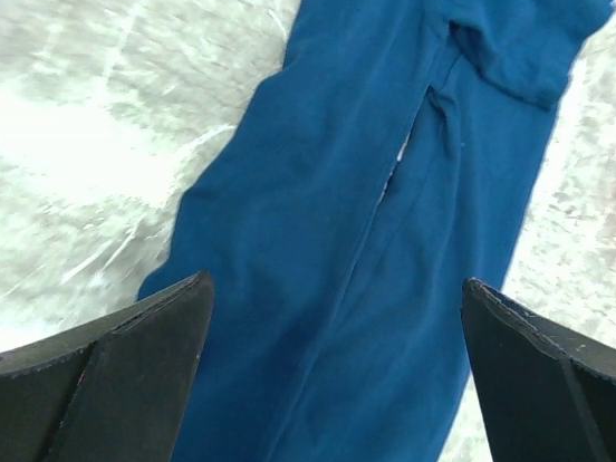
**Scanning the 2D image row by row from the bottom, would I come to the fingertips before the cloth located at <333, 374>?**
Nope.

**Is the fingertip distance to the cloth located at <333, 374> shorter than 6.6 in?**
Yep.

